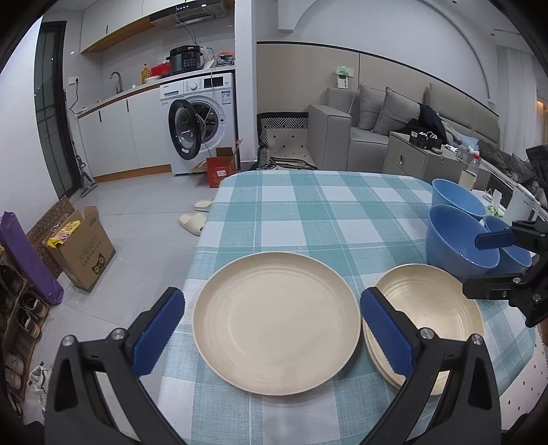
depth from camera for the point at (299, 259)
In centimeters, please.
Approximately 29.3cm
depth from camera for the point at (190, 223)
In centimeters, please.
Approximately 110.0cm
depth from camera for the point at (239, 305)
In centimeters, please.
Approximately 25.7cm
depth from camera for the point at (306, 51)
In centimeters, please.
Approximately 148.3cm
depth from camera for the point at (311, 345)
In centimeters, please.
Approximately 21.2cm
